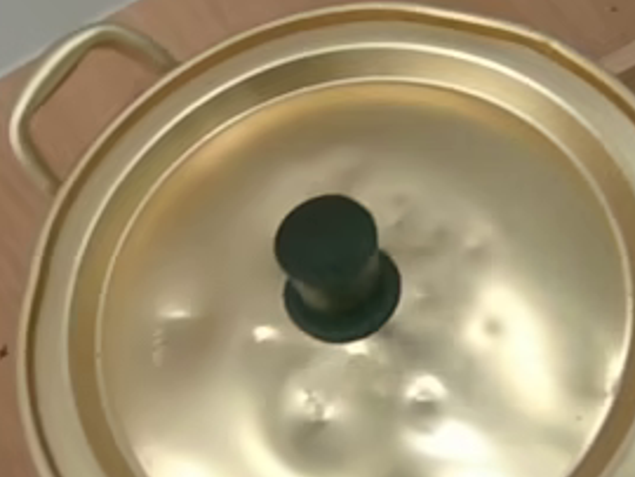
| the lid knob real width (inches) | 1 |
